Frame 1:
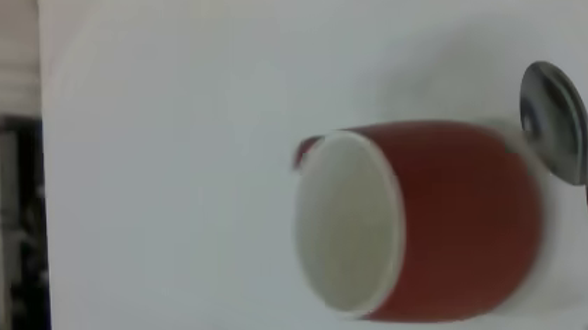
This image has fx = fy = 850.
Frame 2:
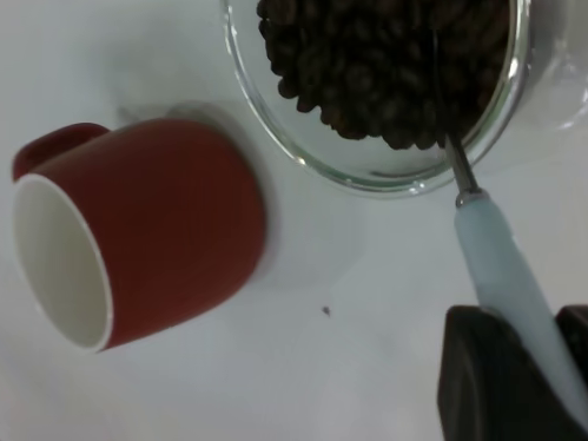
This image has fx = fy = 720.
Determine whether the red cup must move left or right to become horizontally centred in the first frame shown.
left
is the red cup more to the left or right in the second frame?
left
